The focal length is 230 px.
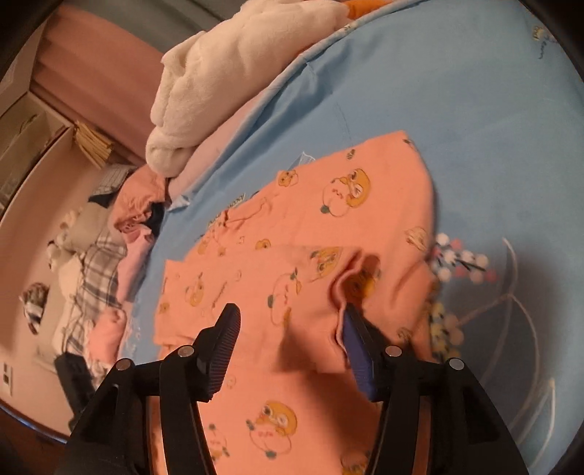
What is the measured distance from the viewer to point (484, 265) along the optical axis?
8.0cm

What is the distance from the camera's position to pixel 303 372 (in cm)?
11.9

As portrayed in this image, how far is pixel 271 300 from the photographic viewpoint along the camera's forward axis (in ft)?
0.525

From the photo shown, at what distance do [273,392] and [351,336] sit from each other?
0.072m

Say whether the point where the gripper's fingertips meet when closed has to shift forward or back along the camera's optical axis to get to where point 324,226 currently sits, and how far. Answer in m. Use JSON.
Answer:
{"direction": "forward", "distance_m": 0.030}

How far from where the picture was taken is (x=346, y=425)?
3.38 inches

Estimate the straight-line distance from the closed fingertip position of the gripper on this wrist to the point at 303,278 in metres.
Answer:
0.024

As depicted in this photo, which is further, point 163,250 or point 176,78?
point 163,250

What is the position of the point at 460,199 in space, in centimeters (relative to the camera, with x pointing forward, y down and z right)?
(10.3, -3.1, 9.9)

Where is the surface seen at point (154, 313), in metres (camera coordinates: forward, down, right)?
(0.380, 0.125, -0.277)

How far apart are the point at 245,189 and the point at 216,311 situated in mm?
188

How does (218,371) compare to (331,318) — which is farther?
(331,318)

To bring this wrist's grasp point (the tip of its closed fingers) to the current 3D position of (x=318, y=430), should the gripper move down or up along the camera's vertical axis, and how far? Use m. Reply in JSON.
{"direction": "down", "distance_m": 0.058}

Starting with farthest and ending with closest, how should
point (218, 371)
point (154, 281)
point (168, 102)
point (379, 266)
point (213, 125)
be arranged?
point (154, 281), point (213, 125), point (168, 102), point (379, 266), point (218, 371)

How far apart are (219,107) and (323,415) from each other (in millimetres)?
473

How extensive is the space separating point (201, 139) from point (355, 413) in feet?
1.781

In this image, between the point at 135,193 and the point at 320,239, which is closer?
the point at 320,239

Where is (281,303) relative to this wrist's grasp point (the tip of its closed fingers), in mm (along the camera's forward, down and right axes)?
(20, -1, -8)

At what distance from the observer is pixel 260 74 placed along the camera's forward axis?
0.310m

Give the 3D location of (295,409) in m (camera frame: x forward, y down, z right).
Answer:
(0.107, 0.091, 0.002)

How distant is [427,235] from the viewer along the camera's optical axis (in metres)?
0.101

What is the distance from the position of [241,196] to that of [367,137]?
0.649ft

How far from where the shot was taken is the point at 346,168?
164 millimetres

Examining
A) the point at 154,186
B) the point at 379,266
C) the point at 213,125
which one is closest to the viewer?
the point at 379,266

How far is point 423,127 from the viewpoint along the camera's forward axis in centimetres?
14.0

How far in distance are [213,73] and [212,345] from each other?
414 millimetres

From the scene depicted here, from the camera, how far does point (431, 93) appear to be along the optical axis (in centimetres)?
14.2
